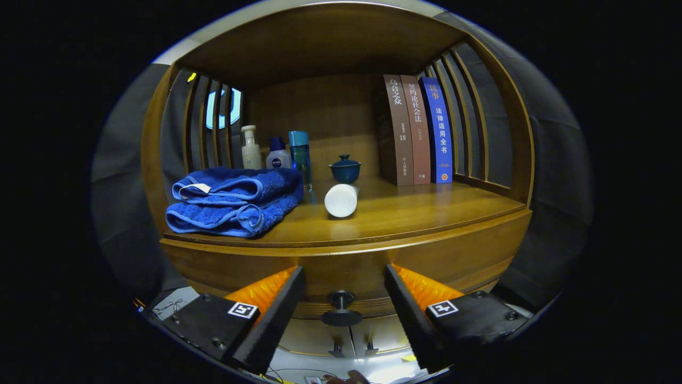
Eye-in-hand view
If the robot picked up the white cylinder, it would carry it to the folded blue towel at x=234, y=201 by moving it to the left in the frame.
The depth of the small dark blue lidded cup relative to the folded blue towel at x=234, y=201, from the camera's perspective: farther.
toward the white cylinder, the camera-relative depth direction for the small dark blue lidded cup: closer
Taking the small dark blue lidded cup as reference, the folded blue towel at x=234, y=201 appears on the left side in the photo.
